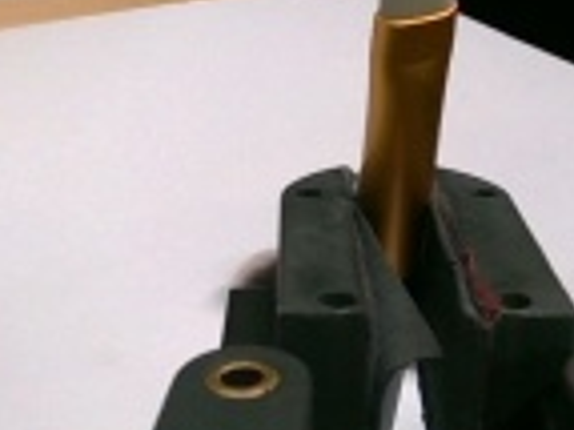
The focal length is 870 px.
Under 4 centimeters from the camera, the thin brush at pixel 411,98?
No
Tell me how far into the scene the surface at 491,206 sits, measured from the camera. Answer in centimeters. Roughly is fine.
10
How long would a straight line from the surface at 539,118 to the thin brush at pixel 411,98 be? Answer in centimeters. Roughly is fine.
42
